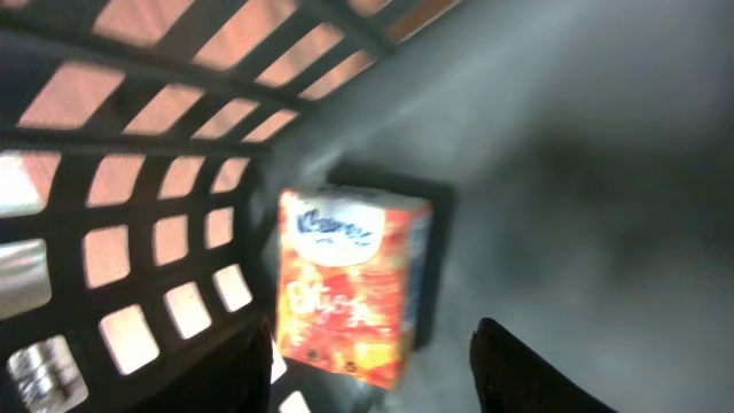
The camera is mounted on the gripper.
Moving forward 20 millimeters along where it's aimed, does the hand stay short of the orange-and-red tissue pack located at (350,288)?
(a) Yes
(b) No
a
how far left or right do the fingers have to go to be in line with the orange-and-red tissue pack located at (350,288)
left: 6 millimeters
